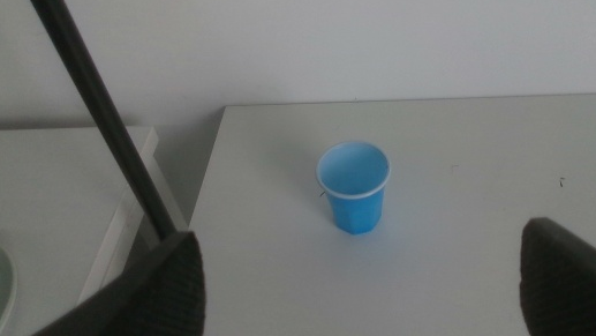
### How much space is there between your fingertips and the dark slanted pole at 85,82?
roughly 367 millimetres

